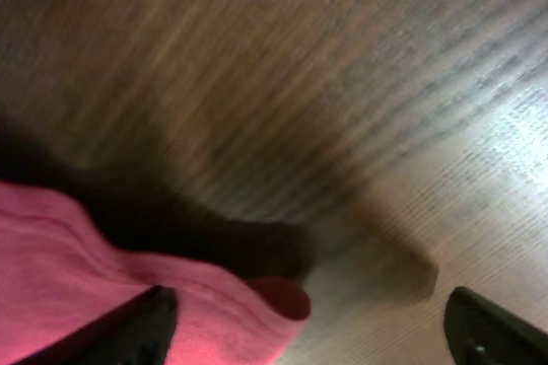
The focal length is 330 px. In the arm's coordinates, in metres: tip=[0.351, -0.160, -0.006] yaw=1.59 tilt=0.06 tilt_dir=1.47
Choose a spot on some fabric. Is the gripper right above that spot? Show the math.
Fabric: pixel (63, 278)
Spot straight below the gripper: (308, 302)
Gap right in the image: about -0.063 m
Gap up in the image: about 0.014 m
Image right, in the arm's axes = (cos(yaw), sin(yaw)) = (cos(1.59), sin(1.59)) = (-0.019, 1.000)
Image up, in the arm's axes = (-sin(yaw), cos(yaw)) = (-1.000, -0.019)
Move = gap right * image right + gap up * image up = -0.063 * (-0.019, 1.000) + 0.014 * (-1.000, -0.019) = (-0.013, -0.063) m
New position = tip + move = (0.351, -0.160) + (-0.013, -0.063) = (0.338, -0.223) m
Length of the move = sqrt((-0.013)^2 + (-0.063)^2) = 0.064 m
Lined up (within 0.02 m)? 0.064 >= 0.02, so no
